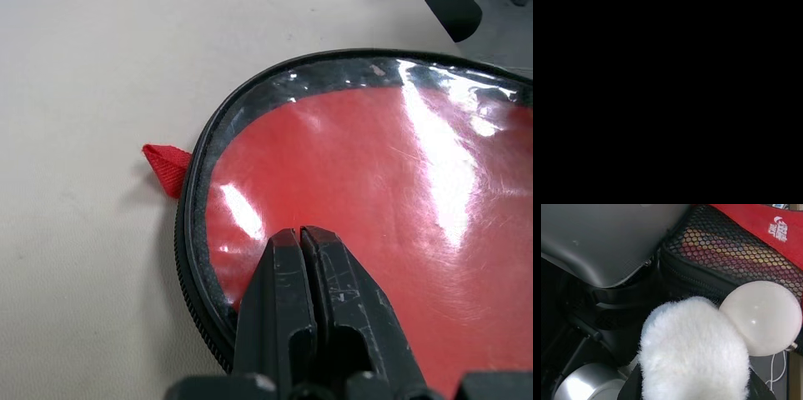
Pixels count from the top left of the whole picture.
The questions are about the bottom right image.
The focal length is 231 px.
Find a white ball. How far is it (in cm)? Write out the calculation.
Pixel: (761, 316)
Endpoints: (744, 283), (786, 347)
Apparent size = sqrt((786 - 744)^2 + (347 - 283)^2) = 77 px
Actual size: about 2.9 cm
Depth = focal length * actual size / apparent size = 231 * 2.9 / 77 = 8.7 cm
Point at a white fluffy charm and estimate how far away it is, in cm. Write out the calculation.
Pixel: (696, 372)
Endpoints: (642, 389), (749, 376)
Apparent size = sqrt((749 - 642)^2 + (389 - 376)^2) = 108 px
Actual size: about 3.3 cm
Depth = focal length * actual size / apparent size = 231 * 3.3 / 108 = 7.1 cm
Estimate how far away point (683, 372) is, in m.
0.065
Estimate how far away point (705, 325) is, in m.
0.072
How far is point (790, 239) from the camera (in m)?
0.181
